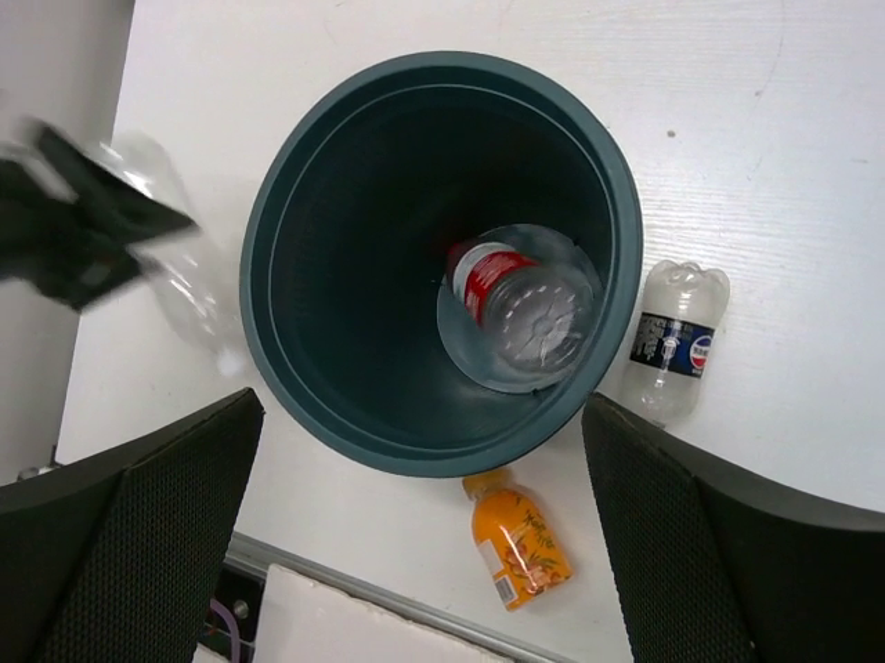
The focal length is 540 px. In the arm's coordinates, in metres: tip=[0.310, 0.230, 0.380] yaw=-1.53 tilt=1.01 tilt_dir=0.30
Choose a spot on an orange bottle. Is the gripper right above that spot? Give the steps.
Orange bottle: at (523, 555)
Spot straight below the gripper: (547, 389)
Offset right in the picture ≈ -0.043 m
Offset up in the picture ≈ -0.136 m
Picture right, in the arm's axes = (cos(yaw), sin(yaw)) = (cos(-1.53), sin(-1.53)) = (0.041, -0.999)
Picture up, in the arm's axes = (-sin(yaw), cos(yaw)) = (0.999, 0.041)
Move = offset right × picture right + offset up × picture up = -0.043 × (0.041, -0.999) + (-0.136) × (0.999, 0.041) = (-0.138, 0.037) m
New position = tip + move = (0.310, 0.230) + (-0.138, 0.037) = (0.172, 0.267) m
Length of the move = √((-0.138)² + 0.037²) = 0.143 m
Lined up (within 0.02 m)? 0.143 ≥ 0.02, so no
